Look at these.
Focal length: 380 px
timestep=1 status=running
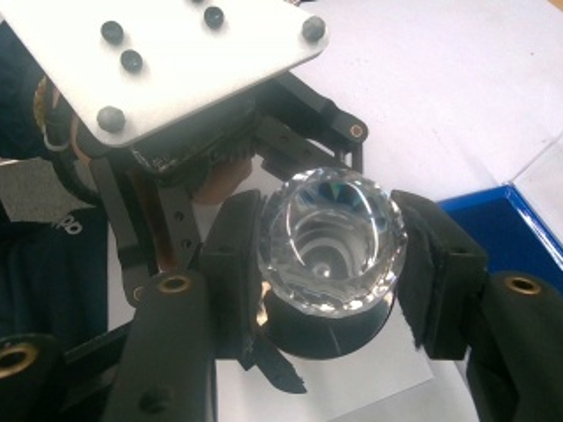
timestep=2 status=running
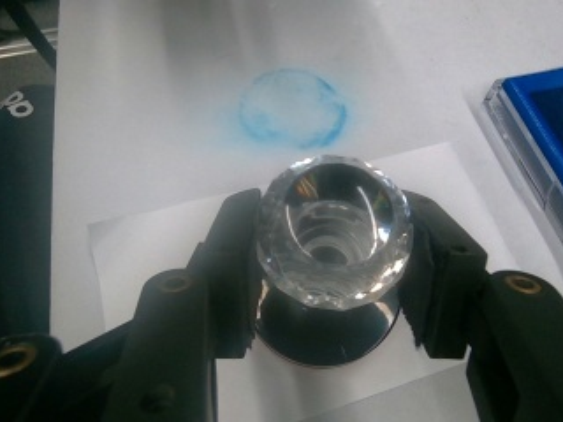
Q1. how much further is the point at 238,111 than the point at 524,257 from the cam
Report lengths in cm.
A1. approx. 3 cm

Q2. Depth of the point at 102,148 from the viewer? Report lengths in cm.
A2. approx. 17 cm

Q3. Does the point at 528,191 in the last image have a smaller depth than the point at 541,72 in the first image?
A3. yes

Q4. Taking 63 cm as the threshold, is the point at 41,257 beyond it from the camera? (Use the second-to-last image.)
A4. no

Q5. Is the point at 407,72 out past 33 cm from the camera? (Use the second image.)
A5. no

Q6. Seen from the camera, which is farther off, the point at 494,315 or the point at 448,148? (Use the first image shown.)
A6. the point at 448,148

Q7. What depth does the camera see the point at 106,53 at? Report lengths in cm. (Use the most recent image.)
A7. approx. 19 cm

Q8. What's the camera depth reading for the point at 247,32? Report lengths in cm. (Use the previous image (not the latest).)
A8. approx. 9 cm

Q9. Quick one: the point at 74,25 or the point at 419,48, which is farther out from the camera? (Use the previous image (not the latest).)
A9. the point at 419,48

